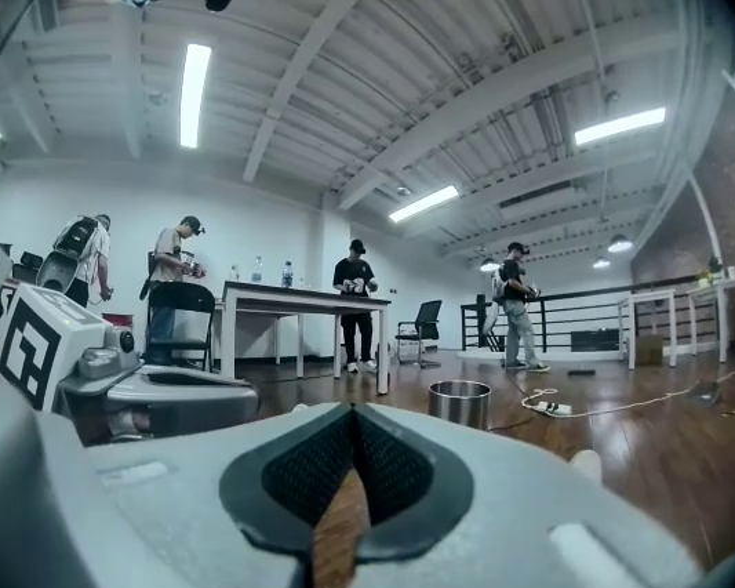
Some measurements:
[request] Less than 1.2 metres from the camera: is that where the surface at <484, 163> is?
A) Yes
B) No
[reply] B
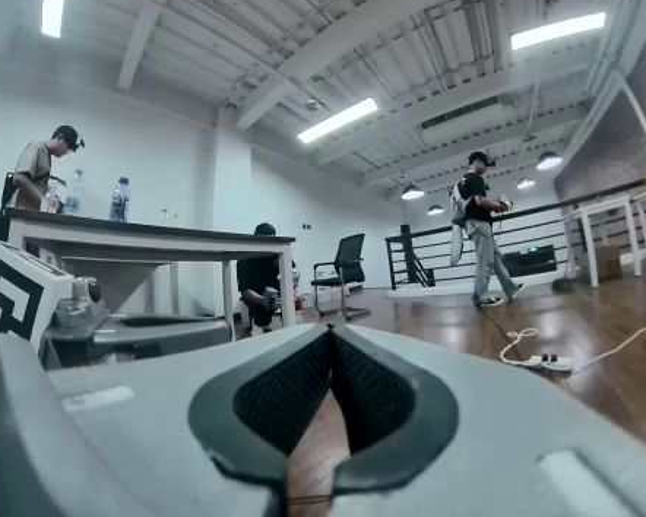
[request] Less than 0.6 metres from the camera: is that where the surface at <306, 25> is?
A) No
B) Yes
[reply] A
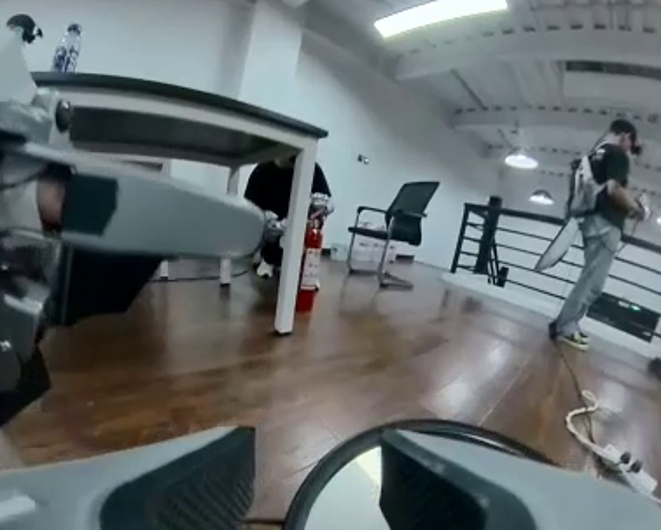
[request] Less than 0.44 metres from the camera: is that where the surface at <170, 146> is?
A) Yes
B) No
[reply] B
